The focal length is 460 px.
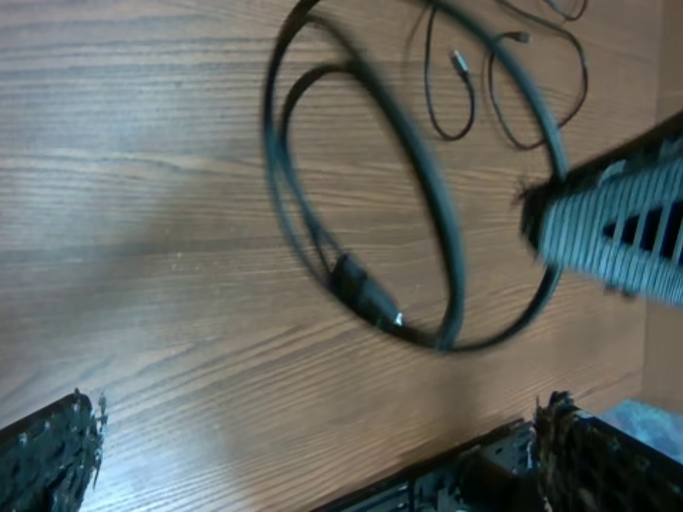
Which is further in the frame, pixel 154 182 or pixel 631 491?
pixel 154 182

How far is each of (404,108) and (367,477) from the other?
0.424 meters

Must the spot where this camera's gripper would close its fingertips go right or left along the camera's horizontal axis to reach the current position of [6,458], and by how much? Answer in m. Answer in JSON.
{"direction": "left", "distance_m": 0.046}

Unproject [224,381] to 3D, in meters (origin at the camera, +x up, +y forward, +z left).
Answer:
(-0.116, 0.422, 0.109)

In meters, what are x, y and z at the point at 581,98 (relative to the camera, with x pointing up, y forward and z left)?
(0.245, 0.731, -0.373)

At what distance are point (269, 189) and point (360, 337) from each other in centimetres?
19.2

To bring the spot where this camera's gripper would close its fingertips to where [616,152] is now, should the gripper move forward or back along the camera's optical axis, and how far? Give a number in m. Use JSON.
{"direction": "forward", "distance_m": 0.024}

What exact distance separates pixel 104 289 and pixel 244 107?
0.197m

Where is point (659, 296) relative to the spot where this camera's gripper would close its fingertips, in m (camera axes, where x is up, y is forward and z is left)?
(0.024, 0.022, -0.083)

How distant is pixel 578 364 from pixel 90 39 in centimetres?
81.8

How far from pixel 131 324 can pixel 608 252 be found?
352mm

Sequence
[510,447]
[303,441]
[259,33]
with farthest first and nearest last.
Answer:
[510,447], [303,441], [259,33]

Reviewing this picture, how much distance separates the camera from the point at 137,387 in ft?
1.234

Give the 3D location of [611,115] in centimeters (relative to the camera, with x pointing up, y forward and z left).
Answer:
(23.6, 79.0, -45.3)

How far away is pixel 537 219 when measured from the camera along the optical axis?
117 millimetres

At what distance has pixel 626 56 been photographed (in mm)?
807

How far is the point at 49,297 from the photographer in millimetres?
334

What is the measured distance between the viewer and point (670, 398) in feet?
2.936

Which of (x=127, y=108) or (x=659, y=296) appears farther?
(x=127, y=108)

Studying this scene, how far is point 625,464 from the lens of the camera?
0.237ft

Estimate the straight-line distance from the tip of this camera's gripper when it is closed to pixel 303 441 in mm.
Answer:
416

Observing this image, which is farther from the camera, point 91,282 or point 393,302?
point 393,302

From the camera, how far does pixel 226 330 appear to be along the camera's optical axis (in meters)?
0.419

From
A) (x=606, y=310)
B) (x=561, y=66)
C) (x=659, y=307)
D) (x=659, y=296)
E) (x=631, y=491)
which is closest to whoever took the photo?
(x=631, y=491)

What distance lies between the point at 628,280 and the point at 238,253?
1.133 ft

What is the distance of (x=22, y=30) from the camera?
312 mm

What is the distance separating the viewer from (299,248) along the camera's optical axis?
1.498ft
